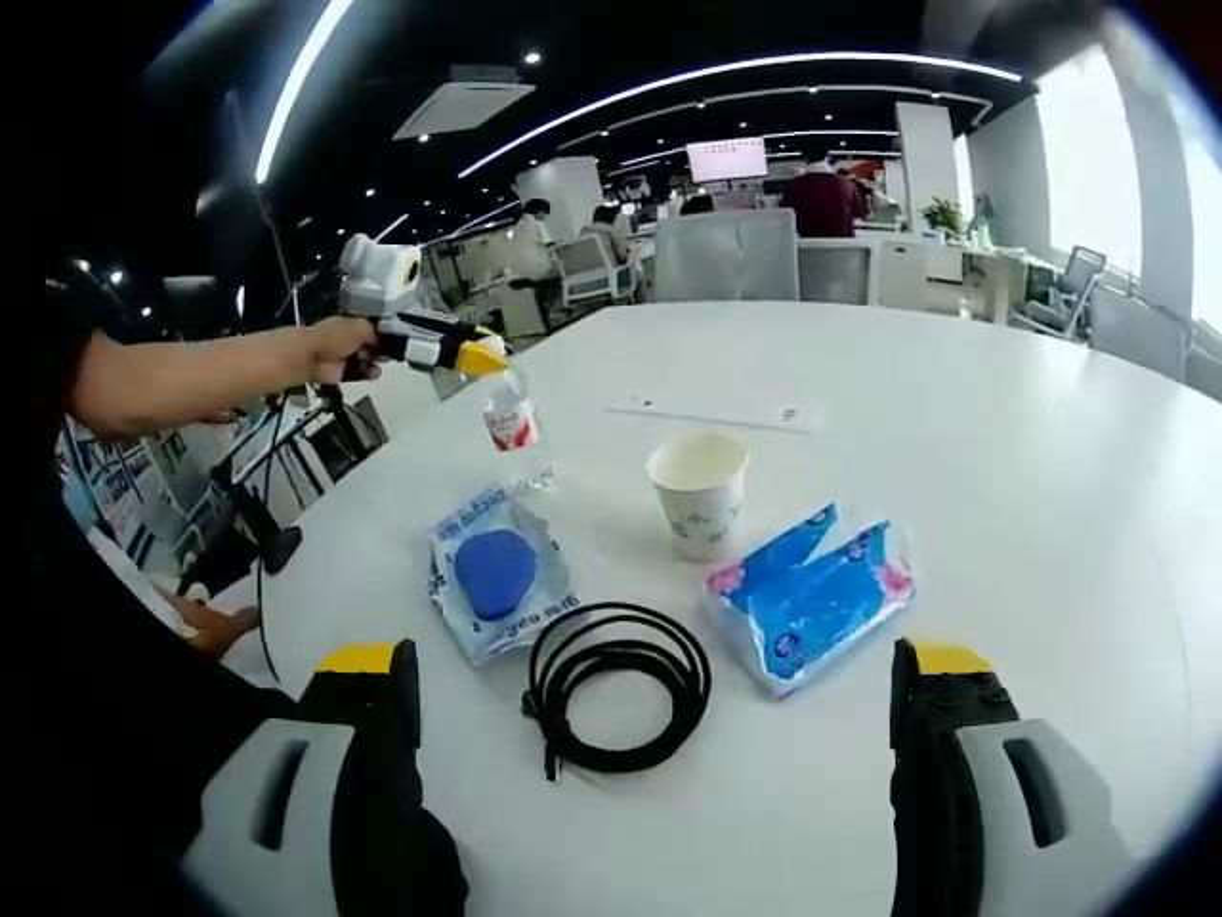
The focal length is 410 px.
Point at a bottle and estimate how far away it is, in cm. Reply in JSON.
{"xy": [510, 419], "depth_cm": 38.8}
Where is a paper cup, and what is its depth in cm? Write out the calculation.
Pixel: (697, 472)
Opposite edges: (697, 436), (697, 560)
Apparent span = 560 - 436 = 124 px
Real span ~ 10.2 cm
Depth = focal length * real span / apparent span = 410 * 10.2 / 124 = 33.7 cm
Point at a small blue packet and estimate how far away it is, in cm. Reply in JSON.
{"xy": [791, 606], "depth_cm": 23.8}
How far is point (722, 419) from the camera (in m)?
0.51
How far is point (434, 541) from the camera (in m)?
0.40
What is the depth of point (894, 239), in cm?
198.1
